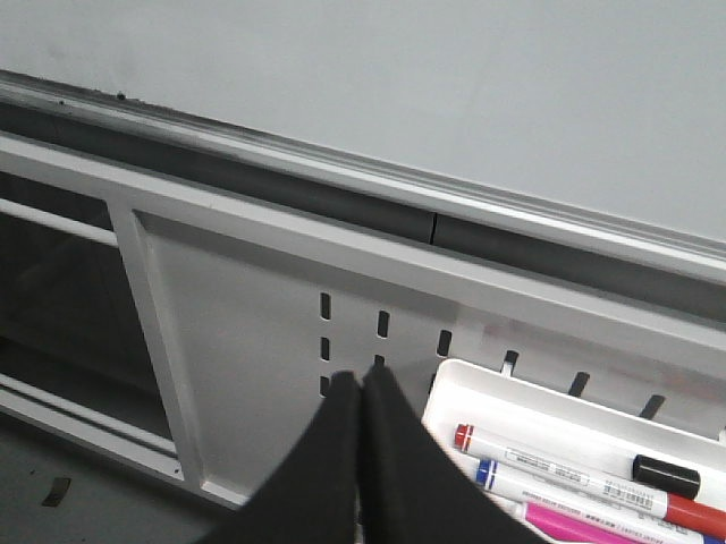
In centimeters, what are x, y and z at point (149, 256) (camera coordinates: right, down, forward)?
(-15.1, -0.2, 38.6)

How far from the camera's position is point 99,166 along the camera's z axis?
0.352 meters

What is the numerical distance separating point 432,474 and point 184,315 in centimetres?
37.9

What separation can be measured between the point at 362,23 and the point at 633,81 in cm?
11.2

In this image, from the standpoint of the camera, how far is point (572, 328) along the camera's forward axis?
0.291 meters

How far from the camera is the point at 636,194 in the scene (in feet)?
0.793

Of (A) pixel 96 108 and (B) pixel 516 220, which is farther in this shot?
(A) pixel 96 108

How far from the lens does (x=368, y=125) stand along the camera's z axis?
0.875ft

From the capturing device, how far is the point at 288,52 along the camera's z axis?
0.259 metres

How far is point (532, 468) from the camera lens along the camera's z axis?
0.316 m

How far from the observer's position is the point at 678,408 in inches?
12.51

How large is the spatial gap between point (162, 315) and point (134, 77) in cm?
19.0

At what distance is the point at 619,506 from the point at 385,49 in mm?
266

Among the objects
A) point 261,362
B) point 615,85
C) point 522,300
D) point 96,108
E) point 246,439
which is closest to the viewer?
point 615,85

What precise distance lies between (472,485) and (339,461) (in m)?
0.019

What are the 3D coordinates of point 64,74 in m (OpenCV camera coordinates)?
(-0.170, -0.104, 0.314)

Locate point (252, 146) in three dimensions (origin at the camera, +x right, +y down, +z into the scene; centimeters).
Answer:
(-6.1, -6.0, 29.6)

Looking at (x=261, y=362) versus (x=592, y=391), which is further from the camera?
(x=261, y=362)

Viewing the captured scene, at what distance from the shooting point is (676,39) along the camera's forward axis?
0.666 ft

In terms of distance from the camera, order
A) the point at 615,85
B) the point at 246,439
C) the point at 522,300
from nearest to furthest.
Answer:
the point at 615,85 → the point at 522,300 → the point at 246,439

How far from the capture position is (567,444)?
1.086 feet

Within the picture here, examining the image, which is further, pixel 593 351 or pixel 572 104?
pixel 593 351

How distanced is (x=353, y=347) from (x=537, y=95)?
0.698ft
